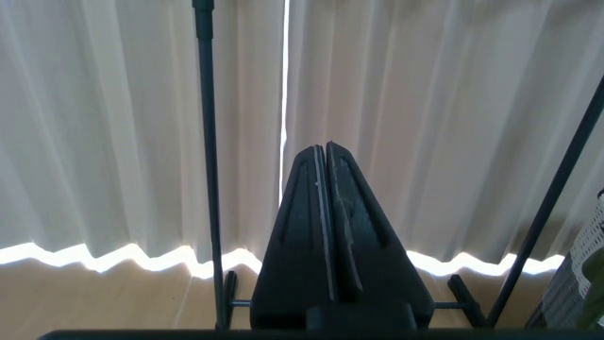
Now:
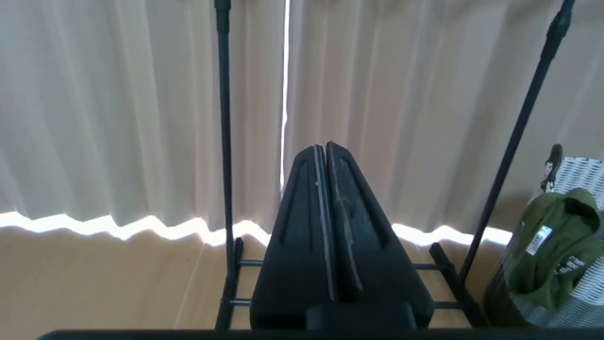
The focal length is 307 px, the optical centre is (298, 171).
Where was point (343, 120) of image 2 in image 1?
[352, 138]
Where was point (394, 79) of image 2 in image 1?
[412, 91]
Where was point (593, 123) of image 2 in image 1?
out of view
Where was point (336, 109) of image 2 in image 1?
[344, 125]
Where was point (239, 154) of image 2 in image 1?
[231, 176]
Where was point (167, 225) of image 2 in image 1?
[150, 255]
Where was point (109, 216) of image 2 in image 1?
[83, 245]
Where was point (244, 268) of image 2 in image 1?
[238, 309]
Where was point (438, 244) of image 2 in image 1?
[458, 275]
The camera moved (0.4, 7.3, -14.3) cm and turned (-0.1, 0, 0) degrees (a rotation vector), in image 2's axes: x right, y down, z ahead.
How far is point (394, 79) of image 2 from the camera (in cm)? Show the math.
In image 1: (412, 91)
Lens distortion: small
Corrected for the turn = (412, 91) rotated by (0.1, 0, 0) degrees = (412, 90)
Disparity in x = 412 − 394 = 18 px
Pixels from centre = 412 − 298 = 114 px
Depth = (focal length × move right − pixels from centre × move ahead) ÷ disparity = (307 × 0.4 − 114 × (-14.3)) ÷ 18 = (122.8 − (-1630.2)) ÷ 18 = 1753 ÷ 18 = 97.4 cm
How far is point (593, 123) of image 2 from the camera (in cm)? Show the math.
In image 1: out of view, so can't triangulate
Estimated depth ≈ 105.0 cm
